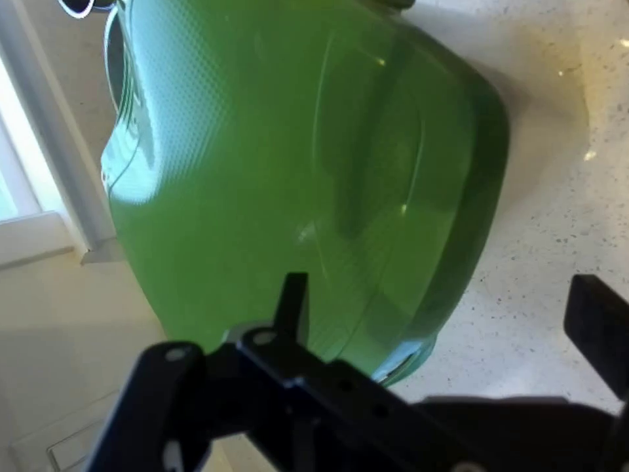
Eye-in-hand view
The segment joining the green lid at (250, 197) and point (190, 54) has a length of 72 millimeters.
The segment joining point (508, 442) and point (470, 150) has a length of 109 millimeters.
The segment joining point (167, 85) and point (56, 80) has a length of 586 millimeters.
